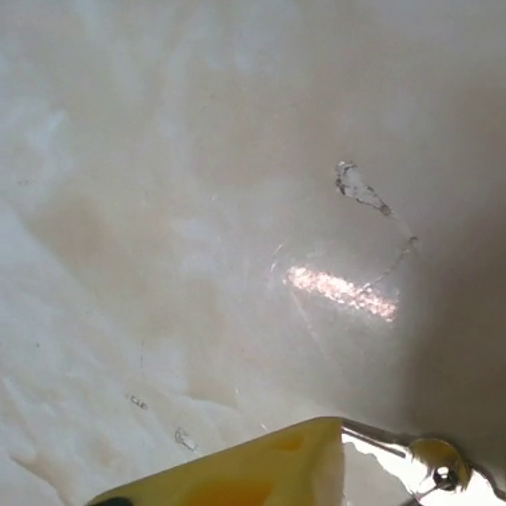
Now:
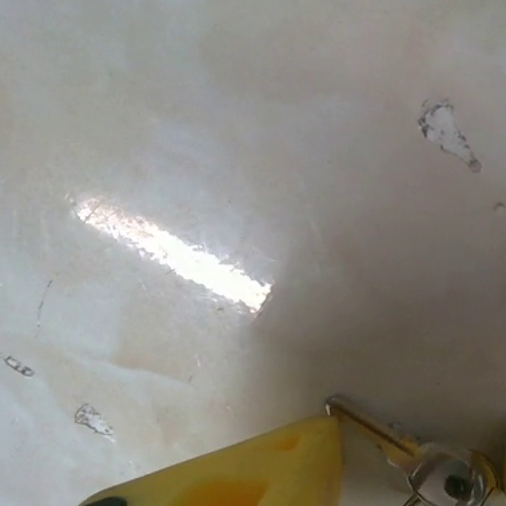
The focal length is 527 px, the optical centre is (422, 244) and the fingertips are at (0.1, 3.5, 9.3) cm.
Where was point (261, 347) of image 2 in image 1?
[275, 379]
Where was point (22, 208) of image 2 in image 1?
[118, 291]
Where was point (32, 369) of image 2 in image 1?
[146, 404]
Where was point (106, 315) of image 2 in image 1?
[177, 362]
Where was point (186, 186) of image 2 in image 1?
[204, 261]
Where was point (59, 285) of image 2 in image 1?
[148, 343]
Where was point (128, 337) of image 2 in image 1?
[192, 376]
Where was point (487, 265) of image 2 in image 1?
[417, 290]
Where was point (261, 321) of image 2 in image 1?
[270, 358]
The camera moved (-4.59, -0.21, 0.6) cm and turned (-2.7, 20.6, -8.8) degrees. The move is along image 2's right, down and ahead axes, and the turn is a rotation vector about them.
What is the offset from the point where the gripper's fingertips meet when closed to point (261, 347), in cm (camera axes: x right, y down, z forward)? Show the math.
In image 1: (275, 379)
Lens distortion: small
Corrected for the turn = (275, 379) rotated by (2.7, -20.6, 8.8) degrees = (18, 332)
Disparity in x = 18 - 261 = -243 px
Pixels from centre = 18 - 422 = -404 px
Depth = (focal length · move right - pixels from centre · move ahead) / disparity = (527 · (-4.59) - (-404) · 0.6) / (-243) = (-2418.93 - (-242.4)) / (-243) = -2176.53 / (-243) = 9.0 cm
Right of the camera = (x - centre x) · depth / focal length = (261 - 422) · 9.0 / 527 = -2.7 cm
Down from the camera = (y - centre y) · depth / focal length = (347 - 244) · 9.0 / 527 = 1.8 cm
Offset = (right, down, depth) - fingertips = (-2.7, 1.8, 9.0) - (0.1, 3.5, 9.3) = (-2.8, -1.7, -0.3) cm
Is that point where the fingertips would close? maybe
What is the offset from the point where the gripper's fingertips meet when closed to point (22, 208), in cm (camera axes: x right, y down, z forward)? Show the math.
In image 1: (118, 291)
Lens distortion: small
Corrected for the turn = (118, 291) rotated by (2.7, -20.6, 8.8) degrees = (-221, 196)
Disparity in x = -221 - 22 = -243 px
Pixels from centre = -221 - 422 = -643 px
Depth = (focal length · move right - pixels from centre · move ahead) / disparity = (527 · (-4.59) - (-643) · 0.6) / (-243) = (-2418.93 - (-385.8)) / (-243) = -2033.13 / (-243) = 8.4 cm
Right of the camera = (x - centre x) · depth / focal length = (22 - 422) · 8.4 / 527 = -6.4 cm
Down from the camera = (y - centre y) · depth / focal length = (208 - 244) · 8.4 / 527 = -0.6 cm
Offset = (right, down, depth) - fingertips = (-6.4, -0.6, 8.4) - (0.1, 3.5, 9.3) = (-6.5, -4.1, -0.9) cm
Is that point where the fingertips would close? no
